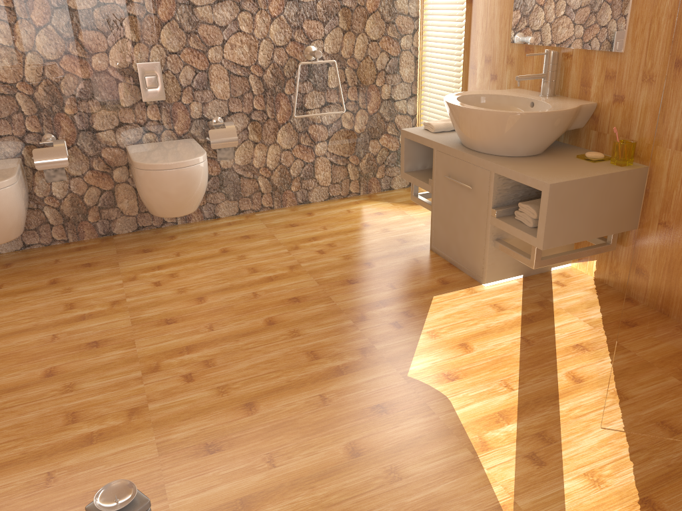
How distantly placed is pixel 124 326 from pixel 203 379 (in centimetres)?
56

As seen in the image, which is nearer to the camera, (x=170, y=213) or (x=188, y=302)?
(x=188, y=302)

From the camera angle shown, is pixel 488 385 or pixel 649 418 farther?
pixel 488 385

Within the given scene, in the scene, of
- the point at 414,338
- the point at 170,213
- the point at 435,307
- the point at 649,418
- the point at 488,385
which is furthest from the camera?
the point at 170,213

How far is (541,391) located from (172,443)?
3.93 ft

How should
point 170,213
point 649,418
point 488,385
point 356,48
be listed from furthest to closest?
point 356,48, point 170,213, point 488,385, point 649,418

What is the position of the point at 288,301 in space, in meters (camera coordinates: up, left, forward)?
(-0.20, 0.23, 2.59)

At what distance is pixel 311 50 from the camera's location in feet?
11.1

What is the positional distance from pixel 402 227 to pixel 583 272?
3.36 feet

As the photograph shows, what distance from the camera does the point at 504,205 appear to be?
2544 mm

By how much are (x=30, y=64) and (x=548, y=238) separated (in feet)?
8.41

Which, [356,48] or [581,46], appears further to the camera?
[356,48]

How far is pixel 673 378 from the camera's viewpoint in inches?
64.0

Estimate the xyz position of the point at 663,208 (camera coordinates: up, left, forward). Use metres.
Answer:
(0.12, -0.80, 1.46)

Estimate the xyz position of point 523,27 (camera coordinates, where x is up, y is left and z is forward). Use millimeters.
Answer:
(1098, -877, 2844)

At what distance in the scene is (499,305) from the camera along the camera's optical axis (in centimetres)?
251

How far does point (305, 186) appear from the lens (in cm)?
373

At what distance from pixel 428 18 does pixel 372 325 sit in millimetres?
2144

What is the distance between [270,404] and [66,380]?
2.51 feet

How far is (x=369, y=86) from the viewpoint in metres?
3.66

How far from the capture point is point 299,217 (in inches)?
141

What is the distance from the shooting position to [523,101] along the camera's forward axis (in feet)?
9.01

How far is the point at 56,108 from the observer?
9.91 feet
